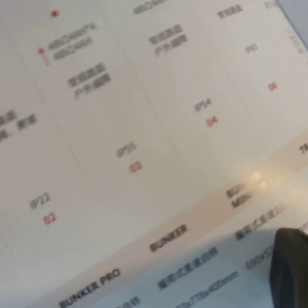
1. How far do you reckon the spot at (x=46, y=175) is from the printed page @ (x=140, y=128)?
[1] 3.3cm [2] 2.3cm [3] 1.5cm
[1] 3.3cm
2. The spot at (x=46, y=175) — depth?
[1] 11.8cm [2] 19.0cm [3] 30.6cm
[1] 11.8cm
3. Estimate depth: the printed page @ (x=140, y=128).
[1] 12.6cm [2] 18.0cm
[1] 12.6cm
